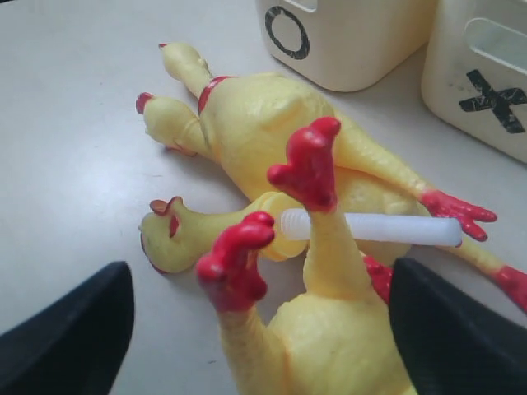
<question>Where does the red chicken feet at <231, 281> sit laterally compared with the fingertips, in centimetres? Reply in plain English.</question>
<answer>The off-center distance of the red chicken feet at <231, 281> from the gripper centerline is 0.8 centimetres to the left.</answer>
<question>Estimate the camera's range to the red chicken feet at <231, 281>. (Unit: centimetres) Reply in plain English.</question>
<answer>From the lens, the red chicken feet at <231, 281> is about 10.9 centimetres away.</answer>
